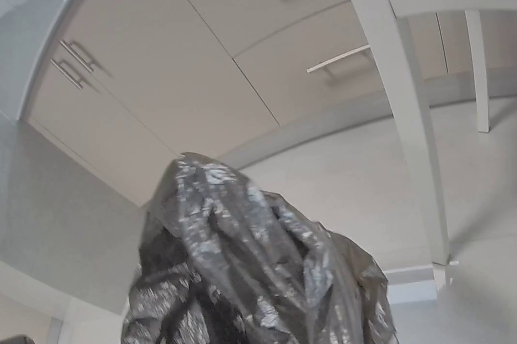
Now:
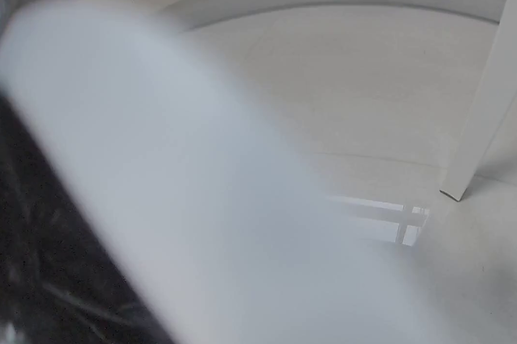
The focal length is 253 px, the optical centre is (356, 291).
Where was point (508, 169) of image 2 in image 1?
[477, 229]
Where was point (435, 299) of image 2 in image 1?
[445, 334]
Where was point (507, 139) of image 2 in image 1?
[472, 206]
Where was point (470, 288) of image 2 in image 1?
[467, 320]
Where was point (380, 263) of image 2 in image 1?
[405, 320]
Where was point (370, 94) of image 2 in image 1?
[373, 207]
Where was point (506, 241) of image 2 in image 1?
[485, 281]
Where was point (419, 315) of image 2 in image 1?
out of view
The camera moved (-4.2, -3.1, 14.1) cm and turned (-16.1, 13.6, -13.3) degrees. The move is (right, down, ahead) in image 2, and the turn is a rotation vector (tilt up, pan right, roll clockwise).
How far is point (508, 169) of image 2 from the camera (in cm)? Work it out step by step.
In image 1: (477, 229)
Lens distortion: too large to triangulate
Estimated depth ≈ 26.2 cm
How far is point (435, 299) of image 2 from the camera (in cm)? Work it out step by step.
In image 1: (445, 334)
Lens distortion: small
Corrected for the turn = (445, 334) rotated by (16.1, -13.6, 13.3) degrees = (378, 274)
Parallax in x = 378 - 435 = -57 px
Pixels from centre = 378 - 356 = 22 px
Depth = (focal length * move right - pixels from centre * move ahead) / parallax = (253 * (-4.2) - 22 * 14.1) / (-57) = (-1062.6 - 310.2) / (-57) = -1372.8 / (-57) = 24.1 cm
